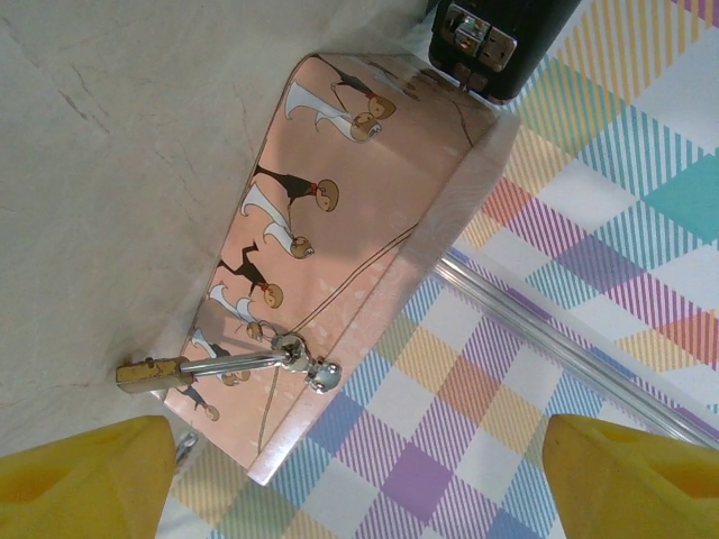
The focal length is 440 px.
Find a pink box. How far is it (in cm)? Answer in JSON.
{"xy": [337, 213], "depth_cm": 17.7}
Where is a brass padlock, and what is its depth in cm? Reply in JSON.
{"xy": [146, 373], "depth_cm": 18.9}
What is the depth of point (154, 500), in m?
0.09
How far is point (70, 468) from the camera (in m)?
0.07
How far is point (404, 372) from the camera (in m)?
0.76
